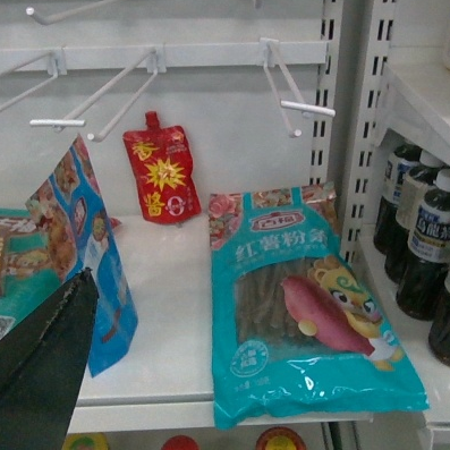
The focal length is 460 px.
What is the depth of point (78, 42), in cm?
59.5
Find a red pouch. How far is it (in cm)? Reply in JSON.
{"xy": [163, 171], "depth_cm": 69.0}
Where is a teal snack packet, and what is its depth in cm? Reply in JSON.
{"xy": [304, 303], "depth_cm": 49.6}
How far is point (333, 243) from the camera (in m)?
0.610
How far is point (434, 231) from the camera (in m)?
0.544
